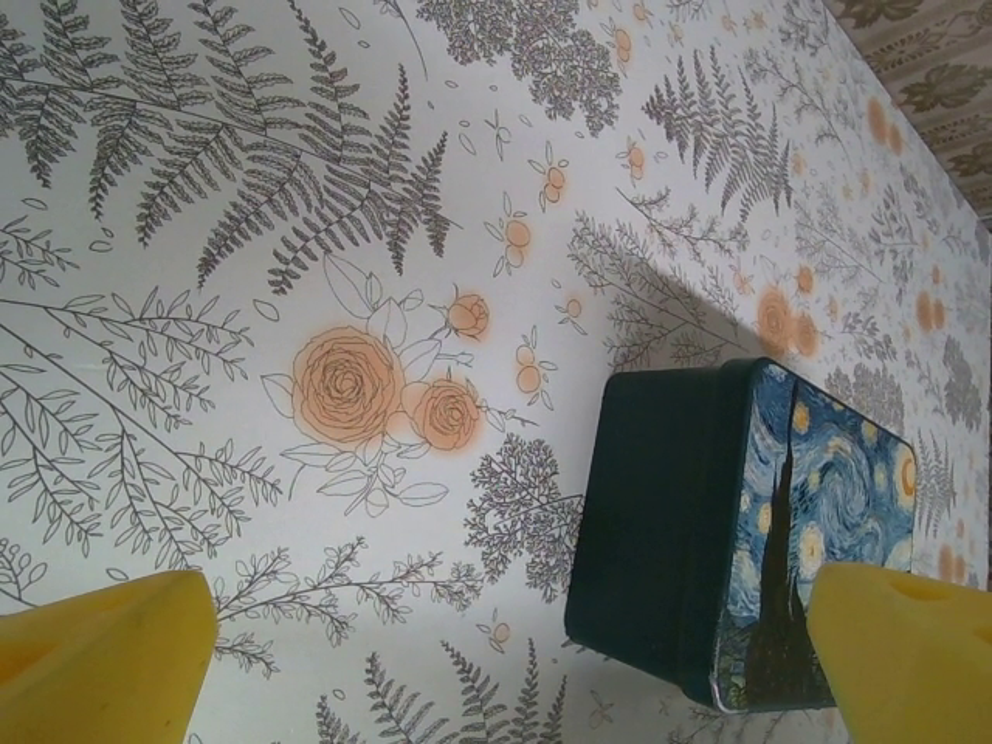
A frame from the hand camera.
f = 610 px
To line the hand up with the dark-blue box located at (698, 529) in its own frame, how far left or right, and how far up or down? right 2.8 inches / down 3.0 inches
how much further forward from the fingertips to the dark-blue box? about 4.1 inches
